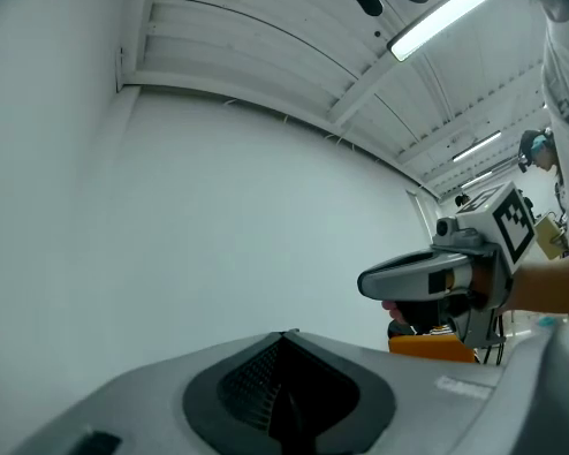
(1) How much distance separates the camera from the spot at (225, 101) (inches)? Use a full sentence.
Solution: The spot at (225, 101) sits 56 in from the camera.
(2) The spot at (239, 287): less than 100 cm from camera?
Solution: yes
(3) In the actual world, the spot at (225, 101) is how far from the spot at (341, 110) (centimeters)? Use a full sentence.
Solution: As the crow flies, the spot at (225, 101) to the spot at (341, 110) is 123 cm.
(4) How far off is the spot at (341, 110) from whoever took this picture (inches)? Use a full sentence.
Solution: Measured from the camera, the spot at (341, 110) is 69 in away.
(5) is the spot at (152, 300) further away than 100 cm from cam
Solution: no
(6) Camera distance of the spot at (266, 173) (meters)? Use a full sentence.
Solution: The camera is separated from the spot at (266, 173) by 1.25 m.
